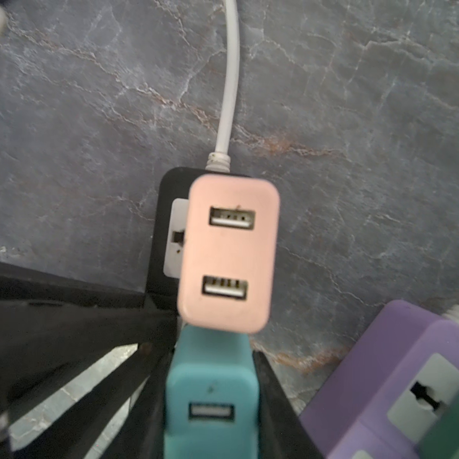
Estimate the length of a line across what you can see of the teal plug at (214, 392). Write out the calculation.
Physical size ≈ 2.6 cm
Edge pixels: (164, 391), (259, 393)
Apparent size = √((259 − 164)² + (393 − 391)²) = 95 px
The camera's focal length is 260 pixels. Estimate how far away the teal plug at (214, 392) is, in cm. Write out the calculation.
Depth = focal length × physical size / apparent size = 260 × 2.6 / 95 = 7.1 cm
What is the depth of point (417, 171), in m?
0.143
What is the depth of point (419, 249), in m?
0.140
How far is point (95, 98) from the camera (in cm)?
15.9
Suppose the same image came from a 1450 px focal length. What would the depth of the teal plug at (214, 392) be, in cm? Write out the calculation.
Depth = focal length × physical size / apparent size = 1450 × 2.6 / 95 = 39.7 cm
